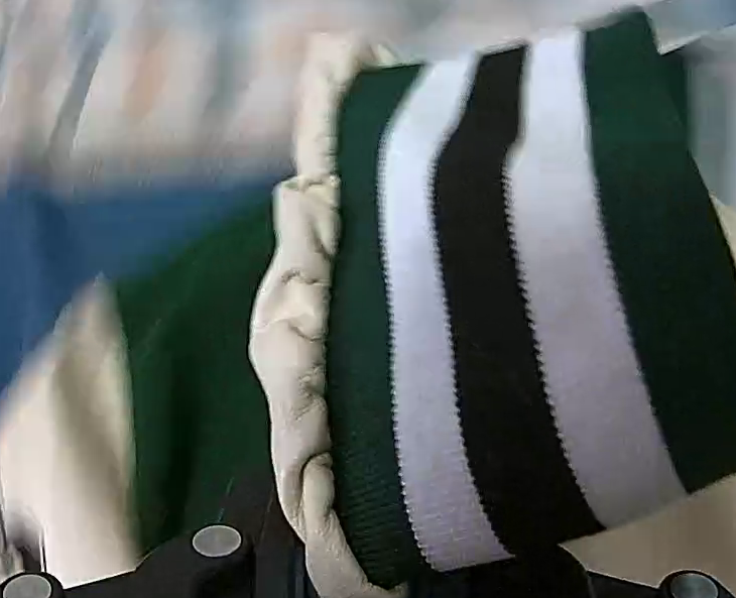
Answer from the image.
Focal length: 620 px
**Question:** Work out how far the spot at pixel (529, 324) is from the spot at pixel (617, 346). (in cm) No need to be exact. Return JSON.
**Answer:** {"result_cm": 1}

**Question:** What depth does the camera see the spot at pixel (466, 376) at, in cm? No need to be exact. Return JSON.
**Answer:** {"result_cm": 6}

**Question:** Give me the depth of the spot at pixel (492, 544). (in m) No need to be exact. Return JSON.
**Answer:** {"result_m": 0.07}

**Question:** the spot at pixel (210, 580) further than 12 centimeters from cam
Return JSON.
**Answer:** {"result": false}

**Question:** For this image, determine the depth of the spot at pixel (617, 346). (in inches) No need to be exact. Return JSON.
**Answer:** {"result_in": 2}

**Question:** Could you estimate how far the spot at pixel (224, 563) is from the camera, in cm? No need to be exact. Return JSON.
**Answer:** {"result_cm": 7}

